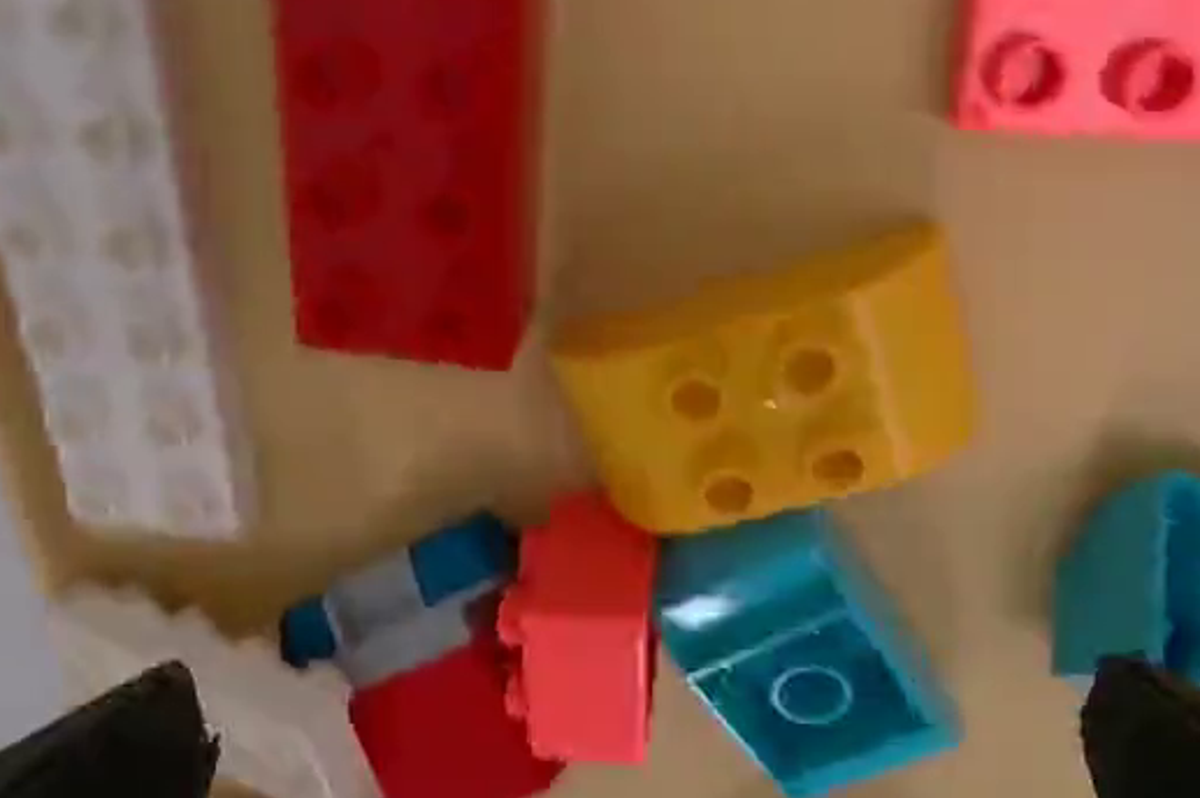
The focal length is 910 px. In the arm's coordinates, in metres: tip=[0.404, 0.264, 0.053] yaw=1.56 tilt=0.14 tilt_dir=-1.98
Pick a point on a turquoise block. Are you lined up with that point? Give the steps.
Turquoise block: at (776, 567)
Going straight down, the gripper lands at: (689, 475)
Error right in the picture ≈ 0.014 m
Error up in the picture ≈ -0.016 m
Picture right, in the arm's axes = (cos(yaw), sin(yaw)) = (cos(1.56), sin(1.56)) = (0.011, 1.000)
Picture up, in the arm's axes = (-sin(yaw), cos(yaw)) = (-1.000, 0.011)
Move = error right · picture right + error up · picture up = 0.014 · (0.011, 1.000) + (-0.016) · (-1.000, 0.011) = (0.016, 0.014) m
Target = tip + move = (0.404, 0.264) + (0.016, 0.014) = (0.420, 0.278) m
Distance to move = √(0.016² + 0.014²) = 0.021 m
Lined up (within 0.02 m)? 0.021 ≥ 0.02, so no
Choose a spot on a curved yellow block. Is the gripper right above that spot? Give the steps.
Curved yellow block: at (788, 383)
Going straight down, the gripper lands at: (689, 475)
Error right in the picture ≈ 0.015 m
Error up in the picture ≈ 0.016 m
Picture right, in the arm's axes = (cos(yaw), sin(yaw)) = (cos(1.56), sin(1.56)) = (0.011, 1.000)
Picture up, in the arm's axes = (-sin(yaw), cos(yaw)) = (-1.000, 0.011)
Move = error right · picture right + error up · picture up = 0.015 · (0.011, 1.000) + 0.016 · (-1.000, 0.011) = (-0.016, 0.015) m
Target = tip + move = (0.404, 0.264) + (-0.016, 0.015) = (0.388, 0.279) m
Distance to move = √((-0.016)² + 0.015²) = 0.022 m
Lined up (within 0.02 m)? 0.022 ≥ 0.02, so no
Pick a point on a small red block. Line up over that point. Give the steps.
Small red block: at (583, 653)
Going straight down, the gripper lands at: (689, 475)
Error right in the picture ≈ -0.016 m
Error up in the picture ≈ -0.027 m
Picture right, in the arm's axes = (cos(yaw), sin(yaw)) = (cos(1.56), sin(1.56)) = (0.011, 1.000)
Picture up, in the arm's axes = (-sin(yaw), cos(yaw)) = (-1.000, 0.011)
Move = error right · picture right + error up · picture up = -0.016 · (0.011, 1.000) + (-0.027) · (-1.000, 0.011) = (0.027, -0.016) m
Target = tip + move = (0.404, 0.264) + (0.027, -0.016) = (0.431, 0.248) m
Distance to move = √(0.027² + (-0.016)²) = 0.031 m
Lined up already (within 0.02 m)? 0.031 ≥ 0.02, so no
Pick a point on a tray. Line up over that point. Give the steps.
Tray: at (741, 3)
Going straight down, the gripper lands at: (689, 475)
Error right in the picture ≈ 0.005 m
Error up in the picture ≈ 0.068 m
Picture right, in the arm's axes = (cos(yaw), sin(yaw)) = (cos(1.56), sin(1.56)) = (0.011, 1.000)
Picture up, in the arm's axes = (-sin(yaw), cos(yaw)) = (-1.000, 0.011)
Move = error right · picture right + error up · picture up = 0.005 · (0.011, 1.000) + 0.068 · (-1.000, 0.011) = (-0.068, 0.006) m
Target = tip + move = (0.404, 0.264) + (-0.068, 0.006) = (0.336, 0.270) m
Distance to move = √((-0.068)² + 0.006²) = 0.068 m
Lined up already (within 0.02 m)? 0.068 ≥ 0.02, so no
